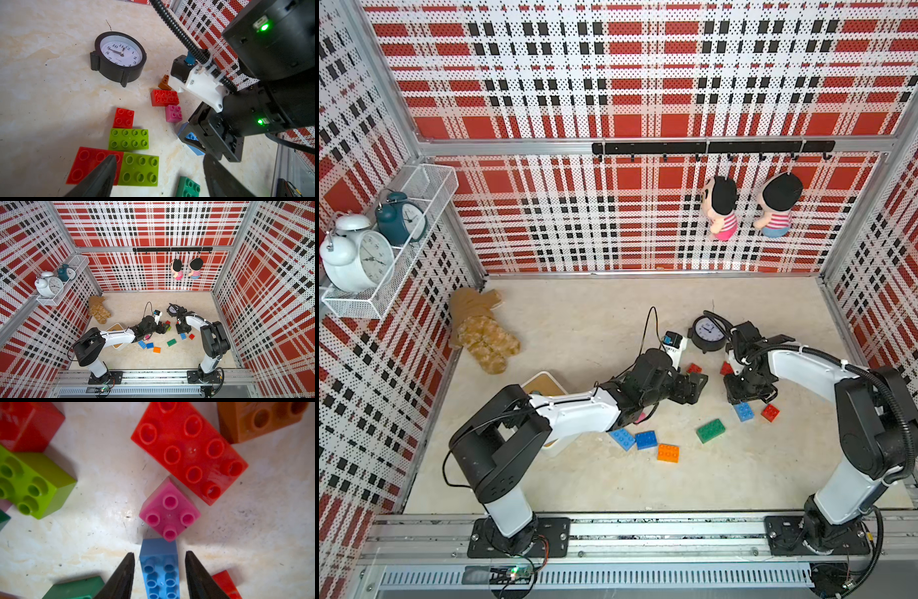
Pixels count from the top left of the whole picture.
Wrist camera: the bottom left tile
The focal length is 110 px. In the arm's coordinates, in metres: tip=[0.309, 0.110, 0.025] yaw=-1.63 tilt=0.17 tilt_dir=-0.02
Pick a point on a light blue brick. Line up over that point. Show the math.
Light blue brick: at (159, 570)
Going straight down, the gripper lands at: (159, 562)
Gap right in the image ~ 0.001 m
Gap up in the image ~ -0.003 m
Image right, in the arm's axes = (cos(yaw), sin(yaw)) = (cos(-1.63), sin(-1.63)) = (-0.059, -0.998)
Image up, in the arm's axes = (-sin(yaw), cos(yaw)) = (0.998, -0.059)
Move = gap right * image right + gap up * image up = 0.001 * (-0.059, -0.998) + (-0.003) * (0.998, -0.059) = (-0.003, -0.001) m
Goal = tip + move = (0.309, 0.110) + (-0.003, -0.001) = (0.306, 0.109) m
Distance to move = sqrt((-0.003)**2 + (-0.001)**2) = 0.003 m
Lined up already (within 0.02 m)? 0.003 < 0.02, so yes
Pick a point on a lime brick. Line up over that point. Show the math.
Lime brick: at (32, 484)
Going straight down, the gripper lands at: (159, 562)
Gap right in the image ~ -0.077 m
Gap up in the image ~ 0.064 m
Image right, in the arm's axes = (cos(yaw), sin(yaw)) = (cos(-1.63), sin(-1.63)) = (-0.059, -0.998)
Image up, in the arm's axes = (-sin(yaw), cos(yaw)) = (0.998, -0.059)
Move = gap right * image right + gap up * image up = -0.077 * (-0.059, -0.998) + 0.064 * (0.998, -0.059) = (0.068, 0.073) m
Goal = tip + move = (0.309, 0.110) + (0.068, 0.073) = (0.377, 0.183) m
Distance to move = sqrt(0.068**2 + 0.073**2) = 0.100 m
Lined up already (within 0.02 m)? 0.100 >= 0.02, so no
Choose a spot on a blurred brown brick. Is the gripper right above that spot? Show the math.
Blurred brown brick: at (258, 420)
Going straight down, the gripper lands at: (159, 562)
Gap right in the image ~ 0.051 m
Gap up in the image ~ 0.096 m
Image right, in the arm's axes = (cos(yaw), sin(yaw)) = (cos(-1.63), sin(-1.63)) = (-0.059, -0.998)
Image up, in the arm's axes = (-sin(yaw), cos(yaw)) = (0.998, -0.059)
Move = gap right * image right + gap up * image up = 0.051 * (-0.059, -0.998) + 0.096 * (0.998, -0.059) = (0.093, -0.057) m
Goal = tip + move = (0.309, 0.110) + (0.093, -0.057) = (0.402, 0.053) m
Distance to move = sqrt(0.093**2 + (-0.057)**2) = 0.109 m
Lined up (within 0.02 m)? 0.109 >= 0.02, so no
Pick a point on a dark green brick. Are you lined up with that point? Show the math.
Dark green brick: at (75, 589)
Going straight down, the gripper lands at: (159, 562)
Gap right in the image ~ -0.088 m
Gap up in the image ~ -0.045 m
Image right, in the arm's axes = (cos(yaw), sin(yaw)) = (cos(-1.63), sin(-1.63)) = (-0.059, -0.998)
Image up, in the arm's axes = (-sin(yaw), cos(yaw)) = (0.998, -0.059)
Move = gap right * image right + gap up * image up = -0.088 * (-0.059, -0.998) + (-0.045) * (0.998, -0.059) = (-0.040, 0.090) m
Goal = tip + move = (0.309, 0.110) + (-0.040, 0.090) = (0.269, 0.200) m
Distance to move = sqrt((-0.040)**2 + 0.090**2) = 0.098 m
Lined up (within 0.02 m)? 0.098 >= 0.02, so no
